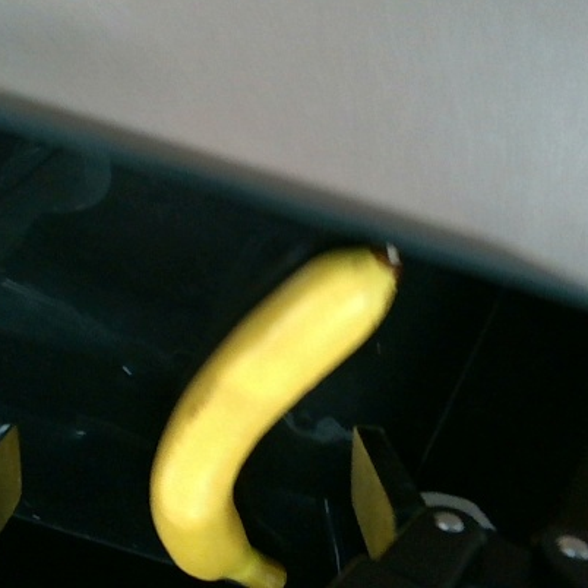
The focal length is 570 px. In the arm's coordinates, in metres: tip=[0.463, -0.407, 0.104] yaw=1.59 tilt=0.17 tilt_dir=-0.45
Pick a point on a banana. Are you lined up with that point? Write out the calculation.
Banana: at (262, 369)
Where the gripper would land: (217, 319)
Offset right in the picture ≈ 0.022 m
Offset up in the picture ≈ -0.005 m
Picture right, in the arm's axes = (cos(yaw), sin(yaw)) = (cos(1.59), sin(1.59)) = (-0.019, 1.000)
Picture up, in the arm's axes = (-sin(yaw), cos(yaw)) = (-1.000, -0.019)
Move = offset right · picture right + offset up · picture up = 0.022 · (-0.019, 1.000) + (-0.005) · (-1.000, -0.019) = (0.005, 0.022) m
Goal = tip + move = (0.463, -0.407) + (0.005, 0.022) = (0.468, -0.385) m
Distance to move = √(0.005² + 0.022²) = 0.023 m
Lined up (within 0.02 m)? 0.023 ≥ 0.02, so no
